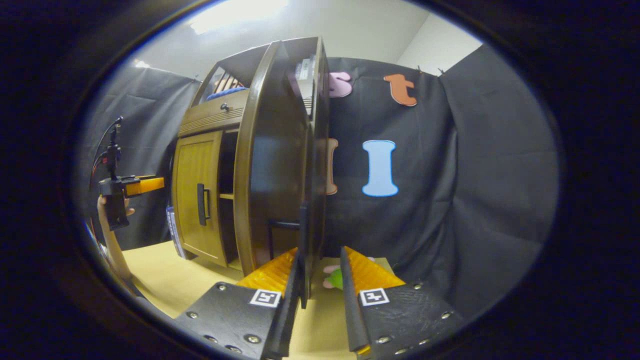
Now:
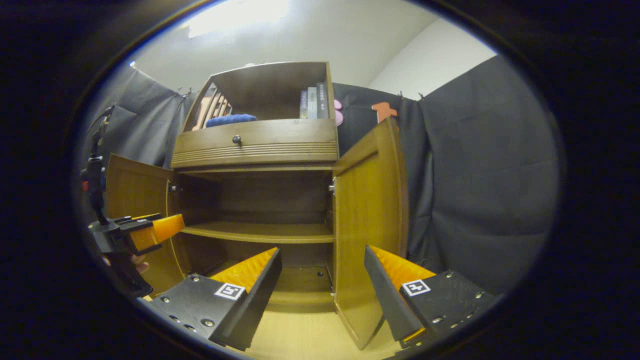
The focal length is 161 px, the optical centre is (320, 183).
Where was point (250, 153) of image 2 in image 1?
[235, 116]
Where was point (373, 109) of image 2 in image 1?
[385, 80]
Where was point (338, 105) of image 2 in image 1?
[346, 76]
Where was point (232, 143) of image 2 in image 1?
[221, 110]
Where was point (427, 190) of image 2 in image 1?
[448, 170]
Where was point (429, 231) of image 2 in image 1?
[447, 220]
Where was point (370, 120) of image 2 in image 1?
[383, 90]
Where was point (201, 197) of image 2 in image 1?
hidden
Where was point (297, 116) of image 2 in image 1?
hidden
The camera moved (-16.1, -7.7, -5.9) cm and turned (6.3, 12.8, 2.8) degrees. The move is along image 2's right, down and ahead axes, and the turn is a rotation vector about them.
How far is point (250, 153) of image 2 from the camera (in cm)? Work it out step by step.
Same point in image 1: (235, 116)
Lens distortion: too large to triangulate
Estimated depth ≈ 40.4 cm
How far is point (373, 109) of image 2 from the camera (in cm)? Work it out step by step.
Same point in image 1: (385, 80)
Lens distortion: too large to triangulate
Estimated depth ≈ 92.3 cm
